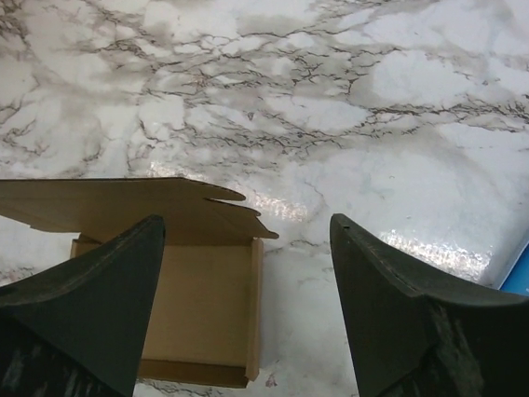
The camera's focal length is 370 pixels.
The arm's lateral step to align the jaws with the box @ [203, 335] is 3.2 cm left.
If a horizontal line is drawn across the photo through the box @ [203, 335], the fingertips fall above it.
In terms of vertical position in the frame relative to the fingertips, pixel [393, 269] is further down.
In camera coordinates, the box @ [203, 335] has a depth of 24.5 cm.
